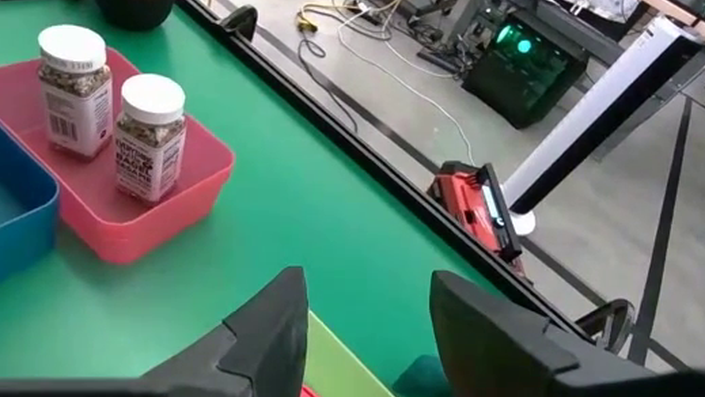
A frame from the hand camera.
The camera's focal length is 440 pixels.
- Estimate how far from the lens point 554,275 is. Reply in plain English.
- Point 554,275 sits 187 cm from the camera.
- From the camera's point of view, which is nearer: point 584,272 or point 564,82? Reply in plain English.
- Between point 584,272 and point 564,82, the one that comes first in depth is point 584,272.
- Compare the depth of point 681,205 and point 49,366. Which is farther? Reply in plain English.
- From the camera's viewpoint, the farther of point 681,205 and point 49,366 is point 681,205.
